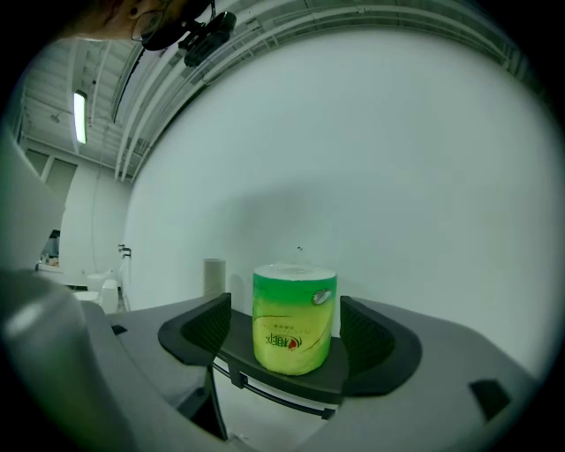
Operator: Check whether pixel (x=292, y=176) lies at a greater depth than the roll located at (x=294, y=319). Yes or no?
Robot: Yes.
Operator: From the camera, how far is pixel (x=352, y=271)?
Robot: I'd say 15.2 centimeters.
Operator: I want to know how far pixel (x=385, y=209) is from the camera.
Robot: It's roughly 14.5 centimeters from the lens.
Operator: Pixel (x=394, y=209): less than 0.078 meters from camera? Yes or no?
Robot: No.
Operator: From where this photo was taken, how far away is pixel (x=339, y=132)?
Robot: Around 18.6 centimeters.
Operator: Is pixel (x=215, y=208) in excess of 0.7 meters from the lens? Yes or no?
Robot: No.
